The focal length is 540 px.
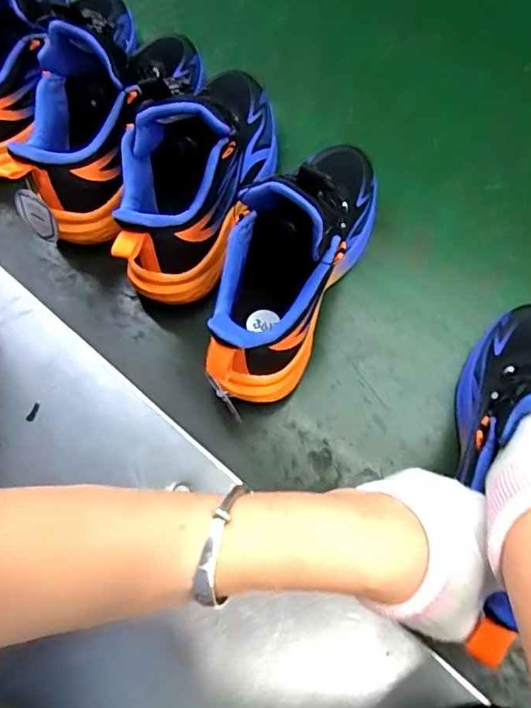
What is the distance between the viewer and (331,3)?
0.607 metres

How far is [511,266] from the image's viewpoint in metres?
0.464

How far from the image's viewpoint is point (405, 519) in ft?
0.875

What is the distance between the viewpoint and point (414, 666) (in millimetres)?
341

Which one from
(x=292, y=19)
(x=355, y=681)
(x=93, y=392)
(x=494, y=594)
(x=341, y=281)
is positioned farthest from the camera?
(x=292, y=19)

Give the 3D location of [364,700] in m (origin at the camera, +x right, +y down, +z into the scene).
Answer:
(0.060, 0.206, 0.337)

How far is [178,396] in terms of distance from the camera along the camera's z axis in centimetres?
44.5

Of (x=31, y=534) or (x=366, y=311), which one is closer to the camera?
(x=31, y=534)

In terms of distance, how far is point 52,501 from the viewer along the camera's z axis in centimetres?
26.2

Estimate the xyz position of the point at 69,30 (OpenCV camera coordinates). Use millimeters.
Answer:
(-144, -239, 389)

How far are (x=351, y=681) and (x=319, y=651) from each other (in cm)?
2.5

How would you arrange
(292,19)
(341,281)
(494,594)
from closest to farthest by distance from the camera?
(494,594)
(341,281)
(292,19)

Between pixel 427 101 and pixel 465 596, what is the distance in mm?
438

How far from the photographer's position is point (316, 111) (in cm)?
54.7

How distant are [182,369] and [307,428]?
11.4 cm

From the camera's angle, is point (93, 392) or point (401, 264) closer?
point (93, 392)

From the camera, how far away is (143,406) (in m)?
0.419

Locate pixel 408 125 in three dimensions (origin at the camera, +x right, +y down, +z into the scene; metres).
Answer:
(0.139, -0.221, 0.505)

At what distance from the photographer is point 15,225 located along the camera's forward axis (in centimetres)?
51.0

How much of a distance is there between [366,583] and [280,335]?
0.169m

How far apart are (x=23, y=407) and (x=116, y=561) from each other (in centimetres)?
21.7

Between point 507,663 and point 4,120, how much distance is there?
23.35 inches

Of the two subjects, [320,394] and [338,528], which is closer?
[338,528]
